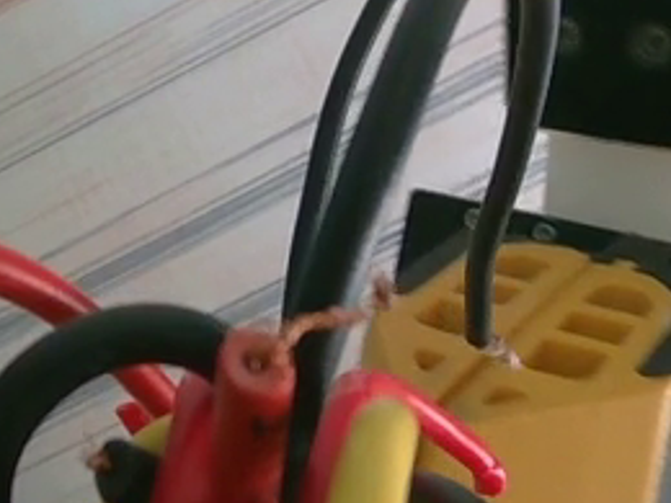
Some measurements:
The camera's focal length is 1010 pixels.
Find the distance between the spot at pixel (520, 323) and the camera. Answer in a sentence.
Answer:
The distance between the lens and the spot at pixel (520, 323) is 16.8 centimeters.
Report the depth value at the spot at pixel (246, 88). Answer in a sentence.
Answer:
Seen from the camera, the spot at pixel (246, 88) lies at a depth of 73.7 centimeters.
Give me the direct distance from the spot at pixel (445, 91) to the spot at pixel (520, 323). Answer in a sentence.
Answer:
The Euclidean distance from the spot at pixel (445, 91) to the spot at pixel (520, 323) measures 59.1 centimeters.
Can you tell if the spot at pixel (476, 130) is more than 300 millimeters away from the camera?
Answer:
Yep.
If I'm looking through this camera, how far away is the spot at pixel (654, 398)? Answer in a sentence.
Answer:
The spot at pixel (654, 398) sits 14.7 centimeters from the camera.
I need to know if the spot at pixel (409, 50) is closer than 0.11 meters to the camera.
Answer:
Yep.
